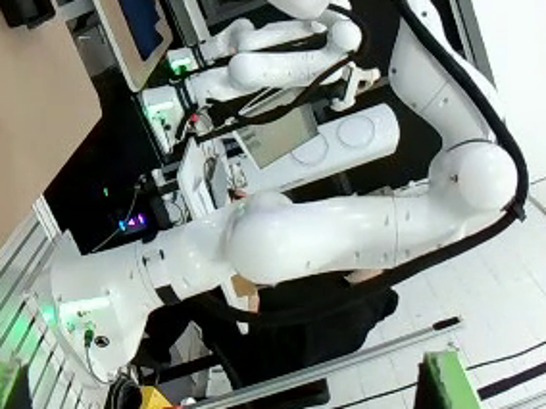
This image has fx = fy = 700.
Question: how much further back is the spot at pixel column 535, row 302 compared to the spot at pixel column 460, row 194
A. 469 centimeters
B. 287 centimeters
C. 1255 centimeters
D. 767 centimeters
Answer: B.

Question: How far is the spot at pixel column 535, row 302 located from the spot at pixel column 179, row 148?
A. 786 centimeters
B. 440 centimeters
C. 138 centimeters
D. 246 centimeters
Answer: D.

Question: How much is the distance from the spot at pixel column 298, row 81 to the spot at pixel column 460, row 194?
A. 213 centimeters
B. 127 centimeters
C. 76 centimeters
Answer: B.

